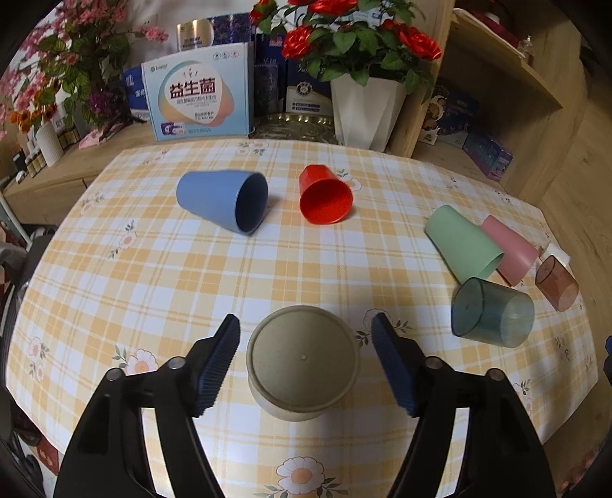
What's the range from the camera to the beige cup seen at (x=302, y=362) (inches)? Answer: Around 3.9 inches.
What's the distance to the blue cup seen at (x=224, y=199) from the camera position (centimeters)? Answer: Estimated at 23.2 centimeters.
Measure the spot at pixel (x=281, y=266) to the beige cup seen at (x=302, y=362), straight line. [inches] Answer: Just about 6.5 inches.
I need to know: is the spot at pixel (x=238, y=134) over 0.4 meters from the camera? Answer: yes
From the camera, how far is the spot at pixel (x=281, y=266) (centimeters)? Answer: The camera is 25.8 centimeters from the spot at pixel (x=281, y=266).
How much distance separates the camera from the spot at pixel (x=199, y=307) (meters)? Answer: It's roughly 0.218 meters from the lens.
